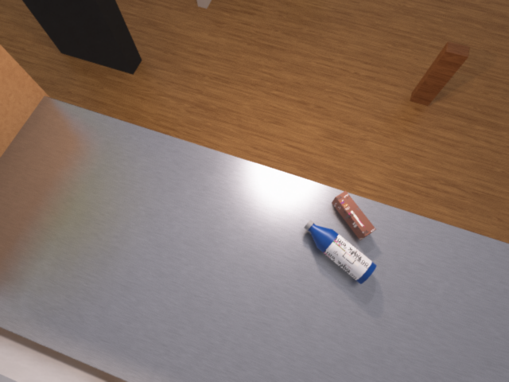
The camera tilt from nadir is 21°.
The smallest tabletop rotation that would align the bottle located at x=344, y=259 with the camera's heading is 48°.
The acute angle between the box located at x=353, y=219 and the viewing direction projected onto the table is 32°.
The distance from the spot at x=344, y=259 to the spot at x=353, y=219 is 5 in.
